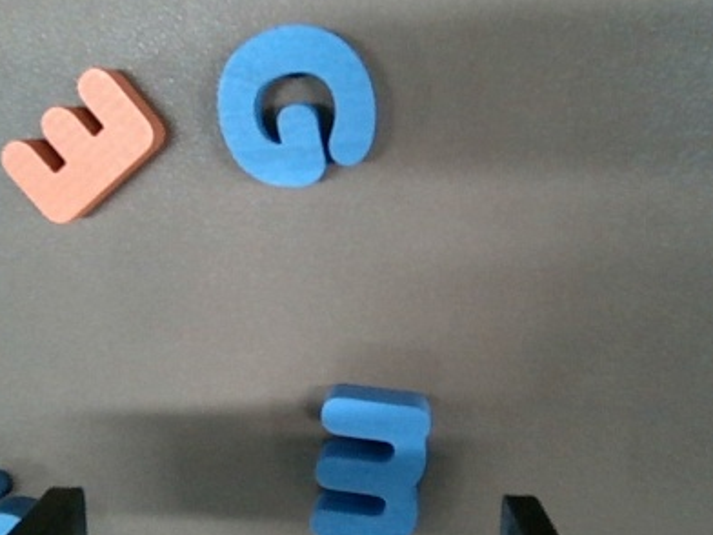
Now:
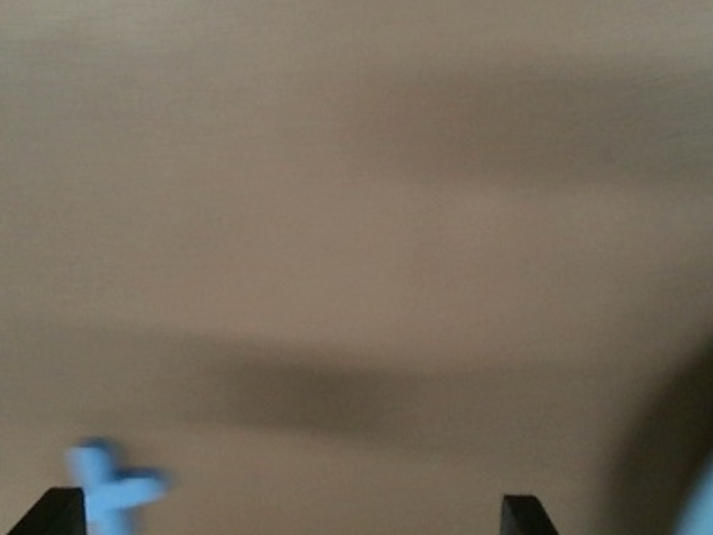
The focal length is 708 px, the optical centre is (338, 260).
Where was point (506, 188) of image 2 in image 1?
out of view
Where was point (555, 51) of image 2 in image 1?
out of view
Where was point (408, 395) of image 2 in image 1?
out of view
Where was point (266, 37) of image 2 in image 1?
out of view
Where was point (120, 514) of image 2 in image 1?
out of view
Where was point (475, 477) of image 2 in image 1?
out of view
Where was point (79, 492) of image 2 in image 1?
on the gripper
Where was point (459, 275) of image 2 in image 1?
out of view
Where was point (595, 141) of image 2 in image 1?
out of view
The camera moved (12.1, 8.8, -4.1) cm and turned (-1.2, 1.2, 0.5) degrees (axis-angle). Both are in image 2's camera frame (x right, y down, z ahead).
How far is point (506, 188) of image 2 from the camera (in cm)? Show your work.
Match in image 1: out of view, so can't triangulate
Estimated depth ≈ 20.2 cm
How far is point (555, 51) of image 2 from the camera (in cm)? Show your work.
Match in image 1: out of view, so can't triangulate
Estimated depth ≈ 19.2 cm
